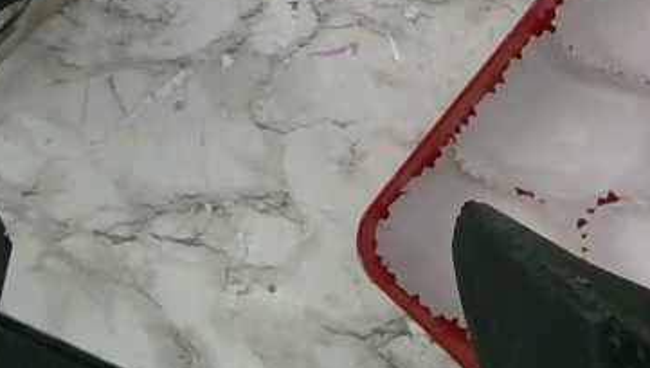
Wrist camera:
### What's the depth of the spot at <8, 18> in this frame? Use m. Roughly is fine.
about 0.47 m

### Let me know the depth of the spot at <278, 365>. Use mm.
about 390 mm

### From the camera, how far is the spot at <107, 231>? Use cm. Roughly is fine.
about 43 cm

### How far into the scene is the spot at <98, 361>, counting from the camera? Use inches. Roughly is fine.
about 17 in

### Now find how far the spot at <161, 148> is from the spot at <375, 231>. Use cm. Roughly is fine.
about 14 cm

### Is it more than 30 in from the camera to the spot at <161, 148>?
nope

